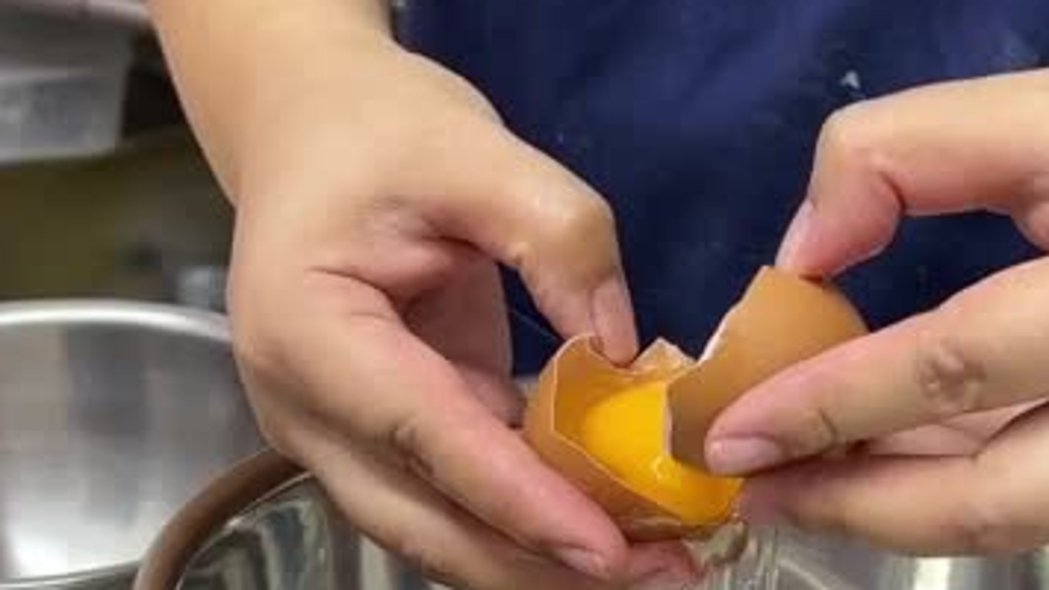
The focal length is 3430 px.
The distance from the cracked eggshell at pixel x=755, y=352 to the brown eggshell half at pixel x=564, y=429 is 0.055 m.
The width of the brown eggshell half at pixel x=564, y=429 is 0.042 m.
